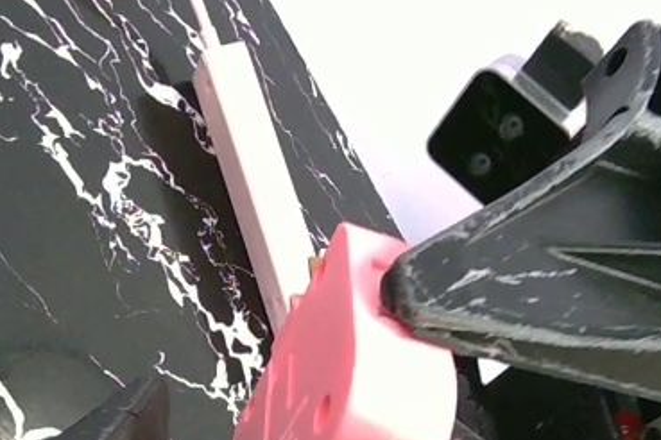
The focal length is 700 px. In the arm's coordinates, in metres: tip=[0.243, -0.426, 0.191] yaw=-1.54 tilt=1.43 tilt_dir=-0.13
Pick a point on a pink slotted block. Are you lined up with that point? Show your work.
Pink slotted block: pixel (343, 433)
Where the gripper would land if lowered vertically: (278, 406)
Offset right in the image ≈ -0.028 m (as if seen from straight overhead; perspective puts the point's pixel right of the landing spot)
Offset up in the image ≈ -0.020 m
Image right, in the arm's axes = (cos(yaw), sin(yaw)) = (cos(-1.54), sin(-1.54)) = (0.031, -1.000)
Image up, in the arm's axes = (-sin(yaw), cos(yaw)) = (1.000, 0.031)
Move = offset right × image right + offset up × image up = -0.028 × (0.031, -1.000) + (-0.020) × (1.000, 0.031) = (-0.021, 0.027) m
Target = tip + move = (0.243, -0.426) + (-0.021, 0.027) = (0.222, -0.399) m
Distance to move = √((-0.021)² + 0.027²) = 0.034 m
Lined up (within 0.02 m)? 0.034 ≥ 0.02, so no
